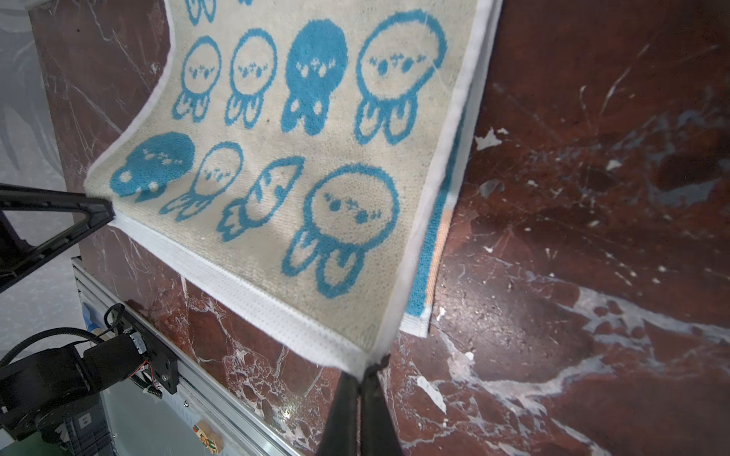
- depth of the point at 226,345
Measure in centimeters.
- In camera coordinates, the point at 226,345 has a depth of 30.9cm.
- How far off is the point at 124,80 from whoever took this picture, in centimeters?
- Seen from the camera, the point at 124,80 lies at a depth of 30.4cm.
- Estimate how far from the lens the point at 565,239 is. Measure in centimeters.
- The depth of the point at 565,239 is 12.6cm.
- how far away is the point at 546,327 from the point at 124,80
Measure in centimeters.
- As the crow flies, the point at 124,80 to the point at 546,327 is 46.4cm.
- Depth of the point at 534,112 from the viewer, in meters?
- The camera is separated from the point at 534,112 by 0.122m.
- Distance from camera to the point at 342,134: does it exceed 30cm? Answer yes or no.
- no
